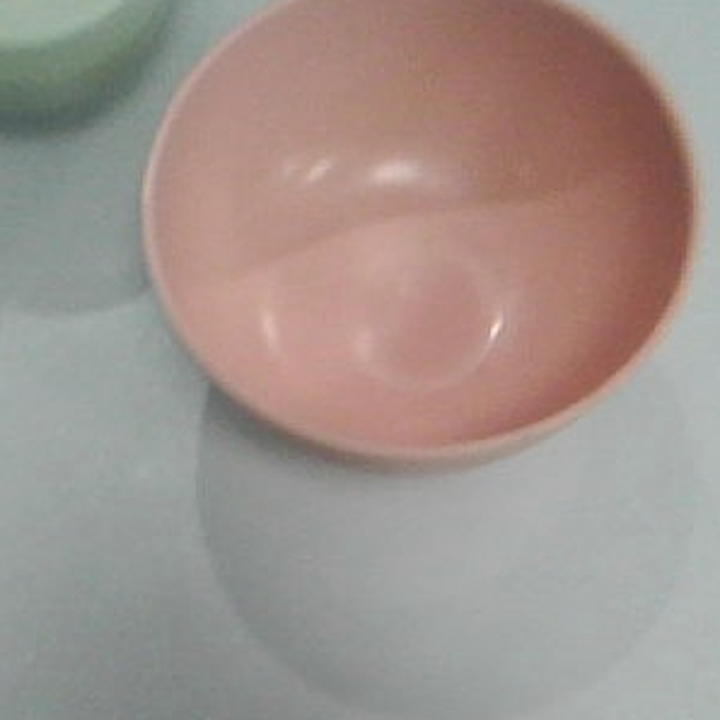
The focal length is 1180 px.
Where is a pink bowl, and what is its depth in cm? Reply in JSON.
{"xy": [421, 196], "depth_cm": 33.9}
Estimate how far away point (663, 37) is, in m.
0.37
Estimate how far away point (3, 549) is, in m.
0.32
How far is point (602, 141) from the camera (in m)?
0.33
